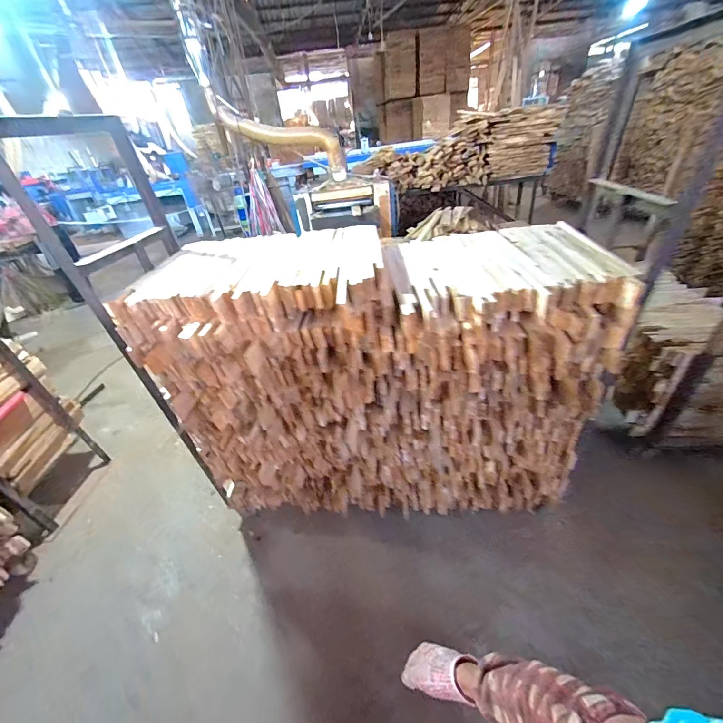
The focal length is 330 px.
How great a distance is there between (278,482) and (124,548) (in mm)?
951

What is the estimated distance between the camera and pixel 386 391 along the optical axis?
1.054m

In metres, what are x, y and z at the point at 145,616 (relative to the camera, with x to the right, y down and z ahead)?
(-0.866, 1.021, 1.323)

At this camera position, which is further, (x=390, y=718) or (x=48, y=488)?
(x=48, y=488)

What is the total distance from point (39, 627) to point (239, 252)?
5.575 feet

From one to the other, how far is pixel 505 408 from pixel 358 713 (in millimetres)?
1122

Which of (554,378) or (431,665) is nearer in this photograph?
(431,665)

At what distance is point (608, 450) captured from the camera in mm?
1649

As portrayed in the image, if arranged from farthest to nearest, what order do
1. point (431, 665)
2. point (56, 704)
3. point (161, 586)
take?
1. point (161, 586)
2. point (56, 704)
3. point (431, 665)

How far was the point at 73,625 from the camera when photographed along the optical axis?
1335 millimetres

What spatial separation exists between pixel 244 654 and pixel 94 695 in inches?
20.01

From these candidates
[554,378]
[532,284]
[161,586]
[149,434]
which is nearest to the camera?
[532,284]

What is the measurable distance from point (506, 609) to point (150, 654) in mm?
1340

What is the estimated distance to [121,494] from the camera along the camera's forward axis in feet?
5.903

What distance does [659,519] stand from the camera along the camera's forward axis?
1577 millimetres

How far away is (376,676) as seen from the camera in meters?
1.168

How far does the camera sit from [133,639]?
4.145 ft

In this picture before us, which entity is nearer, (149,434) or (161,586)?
(161,586)

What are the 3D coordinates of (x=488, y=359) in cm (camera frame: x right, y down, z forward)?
(37.4, -0.6, 96.9)

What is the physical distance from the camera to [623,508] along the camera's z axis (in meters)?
1.694

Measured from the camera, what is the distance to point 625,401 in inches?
58.84

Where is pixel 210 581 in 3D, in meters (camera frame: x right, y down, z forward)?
(-0.634, 0.924, 1.390)

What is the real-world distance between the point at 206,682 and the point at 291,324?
1.311 metres
